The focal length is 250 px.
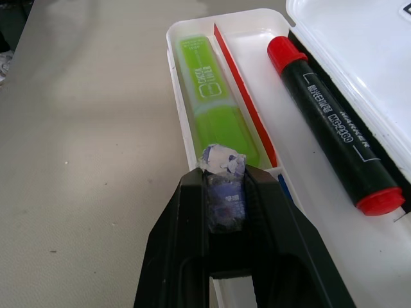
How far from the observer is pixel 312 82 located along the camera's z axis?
0.465 ft

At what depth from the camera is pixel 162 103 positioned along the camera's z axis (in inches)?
6.49

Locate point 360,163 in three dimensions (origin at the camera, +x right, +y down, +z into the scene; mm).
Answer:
(69, 4, 110)

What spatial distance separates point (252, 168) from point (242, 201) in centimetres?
1.5

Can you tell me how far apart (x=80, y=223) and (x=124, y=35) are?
161 mm

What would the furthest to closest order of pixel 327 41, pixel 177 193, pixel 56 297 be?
pixel 327 41
pixel 56 297
pixel 177 193

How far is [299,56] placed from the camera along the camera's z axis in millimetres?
155

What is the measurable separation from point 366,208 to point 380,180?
1.3 centimetres

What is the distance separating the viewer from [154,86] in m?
0.174

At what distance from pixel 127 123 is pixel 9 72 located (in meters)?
0.114

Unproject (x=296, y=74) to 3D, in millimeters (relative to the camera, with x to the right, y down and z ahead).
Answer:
(56, -47, 149)

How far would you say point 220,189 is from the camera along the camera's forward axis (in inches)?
3.26

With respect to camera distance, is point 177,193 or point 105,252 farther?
point 105,252

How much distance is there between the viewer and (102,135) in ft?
0.498

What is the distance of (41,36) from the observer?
0.218 metres

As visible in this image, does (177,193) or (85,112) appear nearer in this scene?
(177,193)

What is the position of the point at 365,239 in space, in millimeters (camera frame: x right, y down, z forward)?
(70, 37, 107)

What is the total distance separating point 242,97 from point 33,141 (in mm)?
128

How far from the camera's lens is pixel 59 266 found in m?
0.111

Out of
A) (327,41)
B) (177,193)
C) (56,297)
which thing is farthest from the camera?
(327,41)

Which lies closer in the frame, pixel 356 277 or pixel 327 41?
pixel 356 277

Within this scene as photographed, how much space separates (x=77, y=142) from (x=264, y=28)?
0.523 ft

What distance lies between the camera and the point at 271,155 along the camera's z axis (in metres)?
0.125
